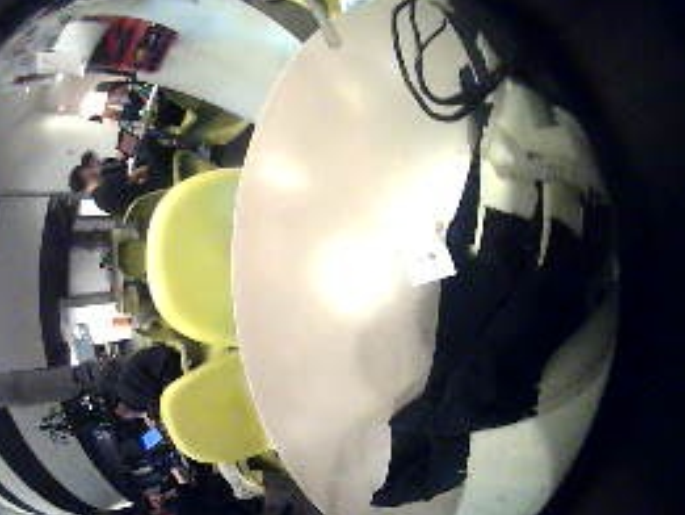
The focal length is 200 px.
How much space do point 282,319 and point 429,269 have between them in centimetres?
15.9

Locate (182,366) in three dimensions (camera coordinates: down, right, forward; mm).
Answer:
(836, -1163, 1001)

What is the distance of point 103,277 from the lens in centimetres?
316.8

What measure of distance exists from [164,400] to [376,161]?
0.85 metres

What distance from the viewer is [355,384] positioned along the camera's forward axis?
0.563 ft

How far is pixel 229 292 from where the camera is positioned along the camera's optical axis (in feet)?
1.22

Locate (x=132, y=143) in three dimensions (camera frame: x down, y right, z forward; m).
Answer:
(-1.085, -1.589, 0.887)

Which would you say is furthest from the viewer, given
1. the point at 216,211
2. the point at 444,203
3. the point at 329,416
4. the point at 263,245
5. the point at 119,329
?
the point at 119,329

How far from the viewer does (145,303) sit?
6.293 ft

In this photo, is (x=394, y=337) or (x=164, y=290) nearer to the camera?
(x=394, y=337)

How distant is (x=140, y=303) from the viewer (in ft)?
6.02

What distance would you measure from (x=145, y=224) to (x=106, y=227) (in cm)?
285.2

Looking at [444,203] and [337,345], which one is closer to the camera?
[444,203]

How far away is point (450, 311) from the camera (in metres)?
0.13

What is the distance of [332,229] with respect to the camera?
0.19 meters

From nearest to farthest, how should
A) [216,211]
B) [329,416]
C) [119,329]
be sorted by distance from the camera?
1. [329,416]
2. [216,211]
3. [119,329]

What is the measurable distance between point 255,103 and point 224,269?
993mm

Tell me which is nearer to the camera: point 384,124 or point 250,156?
point 384,124

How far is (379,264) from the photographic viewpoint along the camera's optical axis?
17.2cm

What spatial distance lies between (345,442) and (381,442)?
0.04 m

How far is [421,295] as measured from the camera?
0.16 m

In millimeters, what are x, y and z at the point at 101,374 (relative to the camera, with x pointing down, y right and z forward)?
(1093, -2171, 667)

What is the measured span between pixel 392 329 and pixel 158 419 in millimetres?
1752
